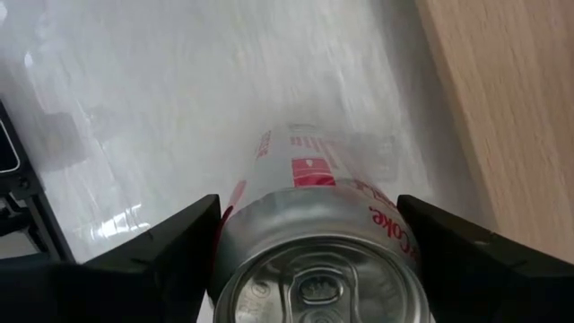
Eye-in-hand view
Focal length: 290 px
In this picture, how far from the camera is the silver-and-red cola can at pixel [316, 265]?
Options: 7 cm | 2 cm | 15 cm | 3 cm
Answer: 7 cm
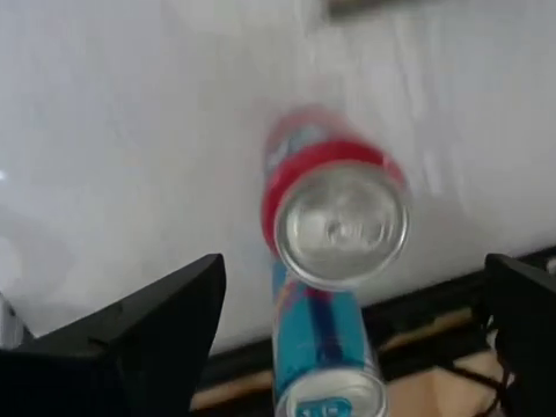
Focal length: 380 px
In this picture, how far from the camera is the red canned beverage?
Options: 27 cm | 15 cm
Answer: 15 cm
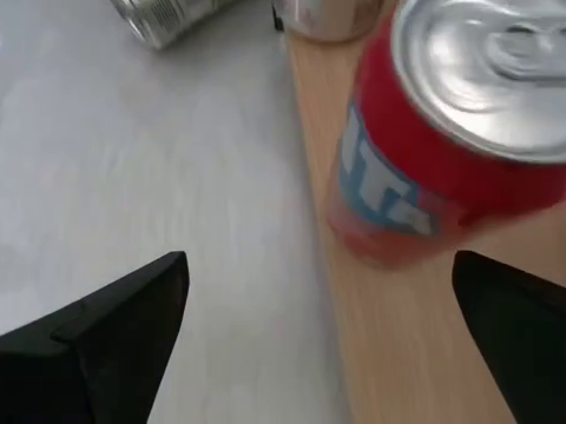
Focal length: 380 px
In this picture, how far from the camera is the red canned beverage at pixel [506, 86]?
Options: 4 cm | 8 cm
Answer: 8 cm
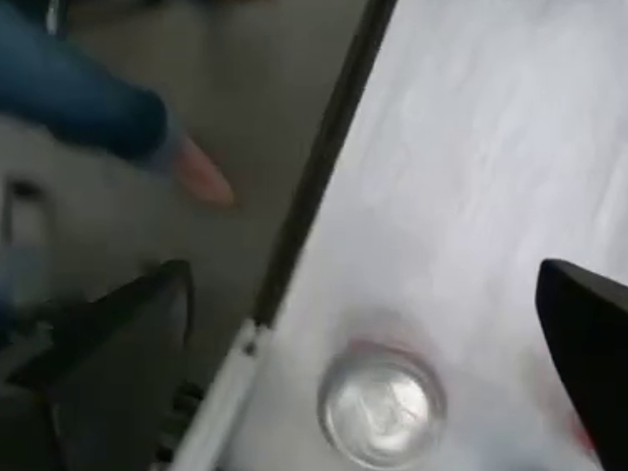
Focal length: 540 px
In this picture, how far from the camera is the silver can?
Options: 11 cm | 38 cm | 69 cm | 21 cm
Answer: 38 cm
